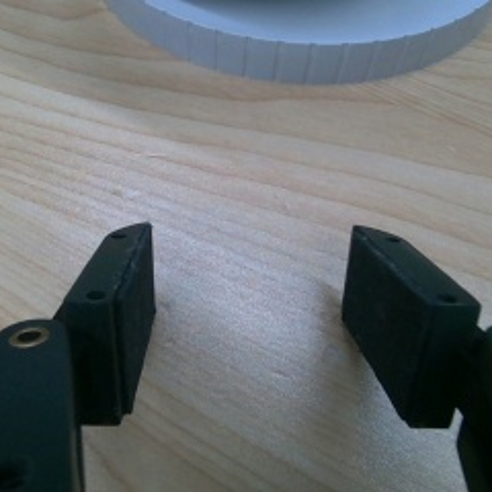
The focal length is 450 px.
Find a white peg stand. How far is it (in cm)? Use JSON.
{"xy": [296, 42], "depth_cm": 13.7}
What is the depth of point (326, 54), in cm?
13.9
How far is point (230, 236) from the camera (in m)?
0.119
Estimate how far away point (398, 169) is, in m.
0.131
